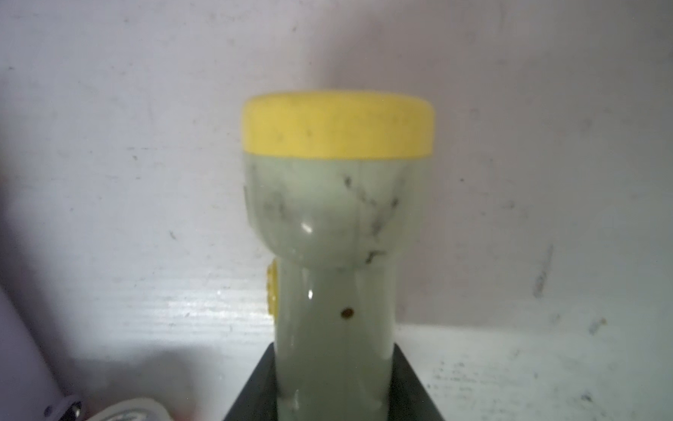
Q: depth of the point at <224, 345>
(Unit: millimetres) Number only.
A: 114
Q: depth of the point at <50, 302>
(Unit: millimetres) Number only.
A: 110
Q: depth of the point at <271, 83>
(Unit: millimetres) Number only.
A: 91
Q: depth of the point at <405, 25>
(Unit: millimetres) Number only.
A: 88
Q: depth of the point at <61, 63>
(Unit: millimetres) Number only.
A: 91
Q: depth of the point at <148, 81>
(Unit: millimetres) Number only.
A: 92
